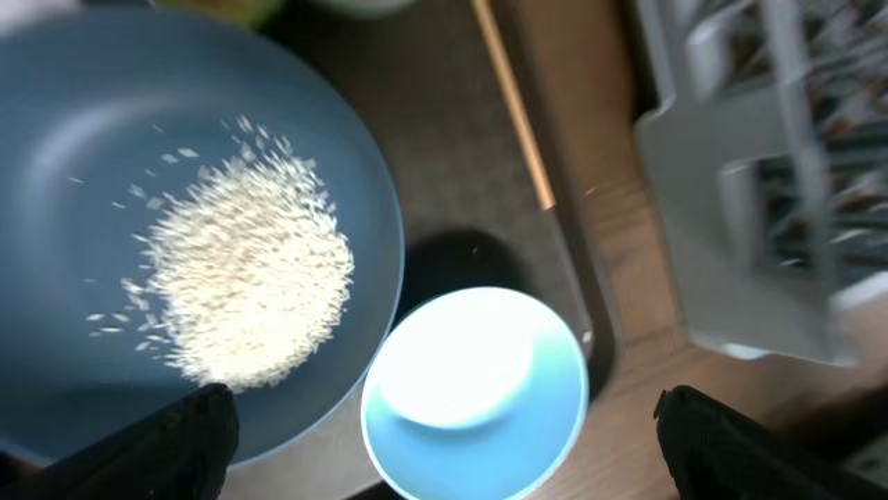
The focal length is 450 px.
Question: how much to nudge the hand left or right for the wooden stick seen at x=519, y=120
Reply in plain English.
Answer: In the left-right direction, the wooden stick seen at x=519, y=120 is displaced from the claw by 1.7 inches right.

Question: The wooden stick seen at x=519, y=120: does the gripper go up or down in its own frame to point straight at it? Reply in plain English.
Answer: In the gripper's frame, pointing straight at the wooden stick seen at x=519, y=120 requires the gripper to move up.

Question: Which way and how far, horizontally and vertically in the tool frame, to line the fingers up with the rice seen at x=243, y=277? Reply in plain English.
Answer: Aligning the claw with the rice seen at x=243, y=277 in the end effector's frame takes 4.2 inches left and 1.8 inches down.

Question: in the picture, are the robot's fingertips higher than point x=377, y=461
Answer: Yep.

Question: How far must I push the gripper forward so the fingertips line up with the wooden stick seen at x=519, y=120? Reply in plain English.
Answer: The forward offset of the wooden stick seen at x=519, y=120 from the gripper's fingertips along the gripper's pointing direction is 7.9 inches.

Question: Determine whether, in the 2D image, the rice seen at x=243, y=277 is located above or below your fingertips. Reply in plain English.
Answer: The rice seen at x=243, y=277 appears above the fingertips in the 2D image.

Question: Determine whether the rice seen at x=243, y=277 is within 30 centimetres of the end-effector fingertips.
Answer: Yep.

